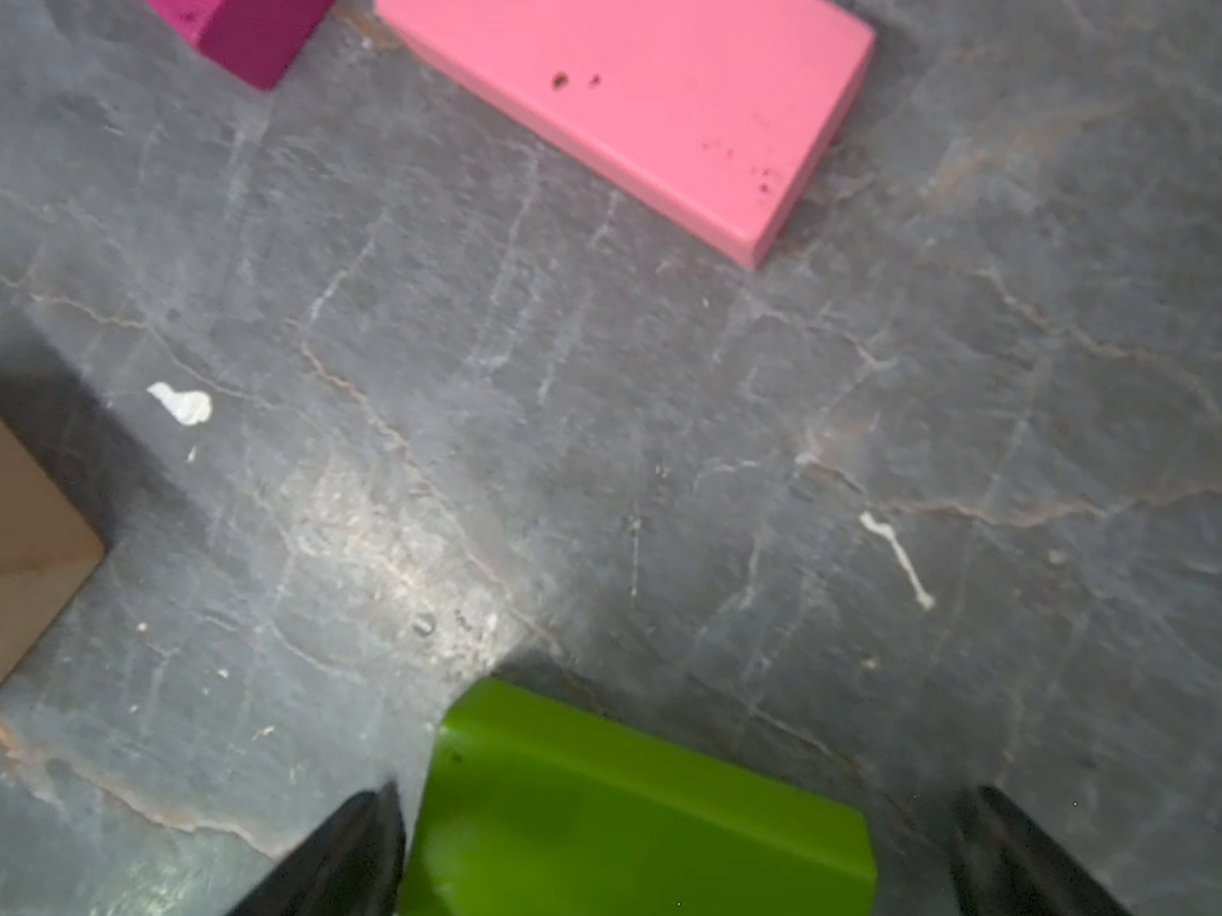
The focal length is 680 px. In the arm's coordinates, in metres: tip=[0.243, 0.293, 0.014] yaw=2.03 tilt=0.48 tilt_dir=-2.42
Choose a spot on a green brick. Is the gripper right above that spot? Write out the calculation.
Green brick: pixel (641, 872)
Going straight down, the gripper lands at: (680, 823)
Error right in the image ≈ -0.004 m
Error up in the image ≈ -0.001 m
Image right, in the arm's axes = (cos(yaw), sin(yaw)) = (cos(2.03), sin(2.03)) = (-0.443, 0.896)
Image up, in the arm's axes = (-sin(yaw), cos(yaw)) = (-0.896, -0.443)
Move = error right · image right + error up · image up = -0.004 · (-0.443, 0.896) + (-0.001) · (-0.896, -0.443) = (0.003, -0.003) m
Target = tip + move = (0.243, 0.293) + (0.003, -0.003) = (0.246, 0.290) m
Distance to move = √(0.003² + (-0.003)²) = 0.004 m
Lined up (within 0.02 m)? 0.004 < 0.02, so yes
